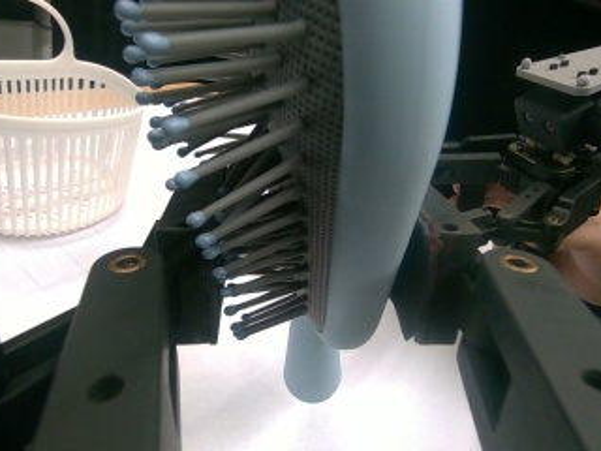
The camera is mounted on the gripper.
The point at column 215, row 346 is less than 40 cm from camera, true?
Yes
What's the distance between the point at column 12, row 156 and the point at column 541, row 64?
33.1 cm
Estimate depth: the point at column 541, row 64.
26.3 cm
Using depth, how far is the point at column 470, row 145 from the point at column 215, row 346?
23.0 cm
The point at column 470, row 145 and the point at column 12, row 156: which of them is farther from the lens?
The point at column 470, row 145
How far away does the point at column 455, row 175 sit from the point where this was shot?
29.5 cm
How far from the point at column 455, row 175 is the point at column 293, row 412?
19.4 cm
